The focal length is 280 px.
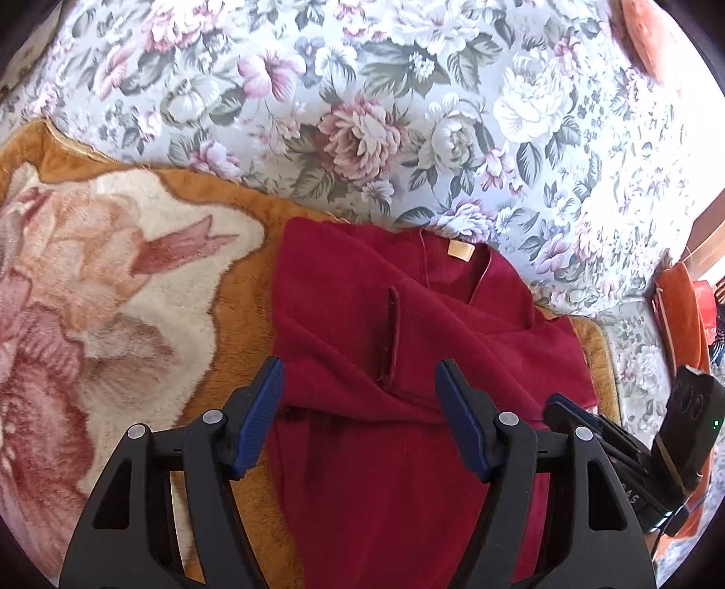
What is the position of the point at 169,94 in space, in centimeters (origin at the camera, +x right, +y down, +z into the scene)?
(-18.9, -20.2, 17.4)

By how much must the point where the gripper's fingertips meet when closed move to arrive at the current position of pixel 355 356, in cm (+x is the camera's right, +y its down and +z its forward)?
(-0.2, 0.3, 4.2)

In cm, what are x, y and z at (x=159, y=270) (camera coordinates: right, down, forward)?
(-15.0, -2.0, 17.0)

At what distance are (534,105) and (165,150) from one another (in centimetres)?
41.5

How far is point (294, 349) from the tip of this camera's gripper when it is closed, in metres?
0.05

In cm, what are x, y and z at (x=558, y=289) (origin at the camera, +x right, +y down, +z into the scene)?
(32.0, -1.1, 36.5)

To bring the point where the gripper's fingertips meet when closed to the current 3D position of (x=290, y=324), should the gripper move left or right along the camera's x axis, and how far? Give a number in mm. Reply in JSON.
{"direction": "left", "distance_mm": 42}

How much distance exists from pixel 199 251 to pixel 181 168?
123 millimetres

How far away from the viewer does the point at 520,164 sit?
0.26 meters

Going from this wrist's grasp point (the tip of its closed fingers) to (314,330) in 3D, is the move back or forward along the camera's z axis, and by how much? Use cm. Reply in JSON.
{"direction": "forward", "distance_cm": 4.1}

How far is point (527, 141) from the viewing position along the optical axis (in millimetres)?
243

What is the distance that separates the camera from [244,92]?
0.630 feet

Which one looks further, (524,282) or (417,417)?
(524,282)

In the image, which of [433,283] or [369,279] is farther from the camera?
[433,283]

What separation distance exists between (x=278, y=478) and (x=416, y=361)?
0.12m

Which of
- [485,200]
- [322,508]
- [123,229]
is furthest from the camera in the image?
[485,200]

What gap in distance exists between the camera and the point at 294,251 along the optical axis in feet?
0.68

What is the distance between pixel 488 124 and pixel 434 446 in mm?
308

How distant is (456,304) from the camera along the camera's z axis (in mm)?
263

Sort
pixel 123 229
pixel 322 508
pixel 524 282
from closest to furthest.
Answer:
pixel 322 508, pixel 123 229, pixel 524 282

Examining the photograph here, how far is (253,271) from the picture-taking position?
21.1 centimetres

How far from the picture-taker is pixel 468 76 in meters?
0.20

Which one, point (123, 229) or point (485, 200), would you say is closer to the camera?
point (123, 229)

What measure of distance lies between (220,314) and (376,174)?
191 millimetres

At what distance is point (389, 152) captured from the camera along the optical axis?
241 mm

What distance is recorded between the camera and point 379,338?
0.600ft

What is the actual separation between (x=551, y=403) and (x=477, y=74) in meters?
0.32
